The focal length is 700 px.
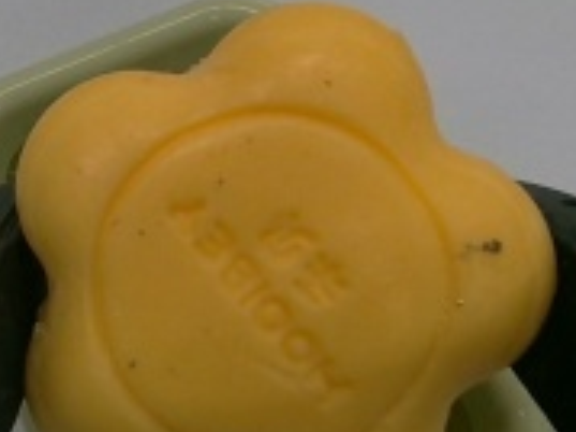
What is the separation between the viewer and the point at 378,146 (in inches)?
2.89

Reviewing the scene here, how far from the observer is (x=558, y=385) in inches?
3.54

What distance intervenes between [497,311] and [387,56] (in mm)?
29

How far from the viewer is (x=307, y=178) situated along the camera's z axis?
0.071m

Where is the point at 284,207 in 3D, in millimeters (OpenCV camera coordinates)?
(-1, -1, 71)

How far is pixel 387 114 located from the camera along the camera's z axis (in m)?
0.074

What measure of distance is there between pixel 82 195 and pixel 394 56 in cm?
3.7

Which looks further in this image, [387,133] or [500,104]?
[500,104]

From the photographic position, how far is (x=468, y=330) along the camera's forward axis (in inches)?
2.97

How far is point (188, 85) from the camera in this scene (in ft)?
0.244

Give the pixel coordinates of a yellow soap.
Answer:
(284, 285)

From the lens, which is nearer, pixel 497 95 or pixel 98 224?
pixel 98 224

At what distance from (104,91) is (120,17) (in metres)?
0.128

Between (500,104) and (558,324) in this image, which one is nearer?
(558,324)

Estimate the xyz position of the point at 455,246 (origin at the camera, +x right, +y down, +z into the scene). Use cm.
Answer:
(1.7, 0.3, 7.5)

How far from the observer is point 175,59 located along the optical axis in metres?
0.157

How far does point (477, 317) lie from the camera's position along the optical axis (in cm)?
7.6
